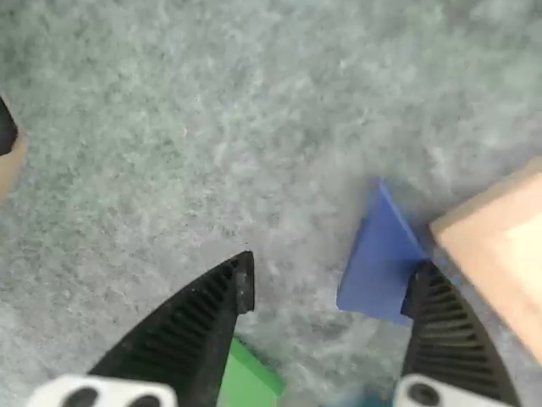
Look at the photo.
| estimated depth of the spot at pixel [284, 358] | 6 inches |
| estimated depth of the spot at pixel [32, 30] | 5 inches |
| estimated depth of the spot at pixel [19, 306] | 7 inches |
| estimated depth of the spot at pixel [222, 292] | 4 inches |
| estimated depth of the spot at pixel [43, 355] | 8 inches |
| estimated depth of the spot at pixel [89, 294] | 7 inches |
